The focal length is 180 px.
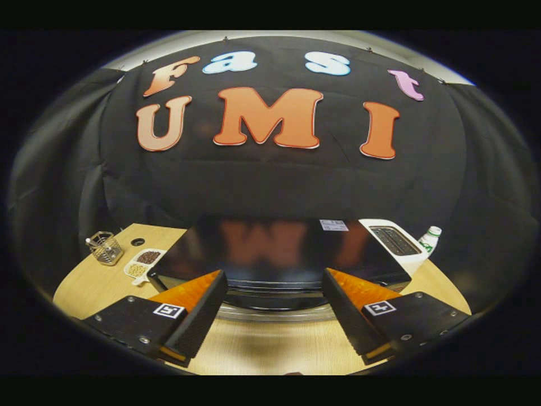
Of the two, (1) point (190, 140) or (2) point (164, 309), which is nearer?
(2) point (164, 309)

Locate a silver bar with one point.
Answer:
[269, 313]

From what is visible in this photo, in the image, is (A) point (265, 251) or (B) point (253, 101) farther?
(B) point (253, 101)

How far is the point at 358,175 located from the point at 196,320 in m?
0.748

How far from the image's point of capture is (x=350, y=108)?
567mm

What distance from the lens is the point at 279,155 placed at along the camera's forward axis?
672 millimetres

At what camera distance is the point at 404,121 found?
0.553 metres

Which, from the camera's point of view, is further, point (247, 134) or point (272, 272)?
point (247, 134)

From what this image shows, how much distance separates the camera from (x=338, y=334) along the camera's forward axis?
0.843 feet

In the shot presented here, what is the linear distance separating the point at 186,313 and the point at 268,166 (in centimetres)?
66.0

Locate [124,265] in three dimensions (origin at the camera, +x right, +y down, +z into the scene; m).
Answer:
(-0.478, 0.227, 0.423)

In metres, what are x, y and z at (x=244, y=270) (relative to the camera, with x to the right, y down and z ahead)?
(-0.037, 0.109, 0.240)

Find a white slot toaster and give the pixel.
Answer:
[396,242]

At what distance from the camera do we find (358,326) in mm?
68

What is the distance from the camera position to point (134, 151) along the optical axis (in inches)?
27.43

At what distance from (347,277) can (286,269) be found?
5.25 inches

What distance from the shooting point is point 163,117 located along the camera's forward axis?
0.633 metres

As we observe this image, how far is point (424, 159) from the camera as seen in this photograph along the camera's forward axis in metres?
0.607

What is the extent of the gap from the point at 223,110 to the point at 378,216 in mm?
843

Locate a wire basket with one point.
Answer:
[105,248]

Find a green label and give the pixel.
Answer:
(430, 239)

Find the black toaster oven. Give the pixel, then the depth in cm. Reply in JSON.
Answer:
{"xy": [269, 254], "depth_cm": 28.9}

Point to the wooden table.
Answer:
(94, 287)
